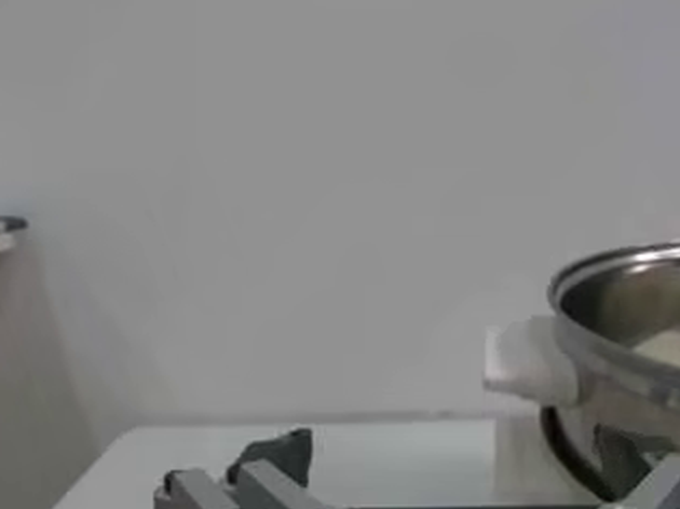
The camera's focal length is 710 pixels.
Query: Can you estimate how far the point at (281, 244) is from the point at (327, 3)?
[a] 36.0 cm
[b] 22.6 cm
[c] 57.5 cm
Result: [b] 22.6 cm
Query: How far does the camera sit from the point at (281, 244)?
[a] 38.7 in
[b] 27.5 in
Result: [b] 27.5 in
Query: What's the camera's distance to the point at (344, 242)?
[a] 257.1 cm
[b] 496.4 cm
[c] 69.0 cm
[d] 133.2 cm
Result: [c] 69.0 cm
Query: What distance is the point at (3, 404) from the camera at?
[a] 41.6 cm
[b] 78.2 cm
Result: [b] 78.2 cm
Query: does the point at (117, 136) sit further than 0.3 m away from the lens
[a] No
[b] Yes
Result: [b] Yes
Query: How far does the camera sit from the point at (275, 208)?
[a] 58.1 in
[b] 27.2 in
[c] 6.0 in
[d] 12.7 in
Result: [b] 27.2 in
